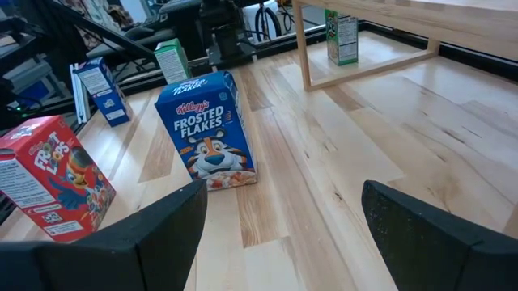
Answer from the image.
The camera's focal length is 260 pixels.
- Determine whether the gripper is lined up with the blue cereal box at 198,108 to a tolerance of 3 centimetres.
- No.
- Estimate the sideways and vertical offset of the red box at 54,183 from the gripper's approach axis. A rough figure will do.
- 22 centimetres left and 7 centimetres down.
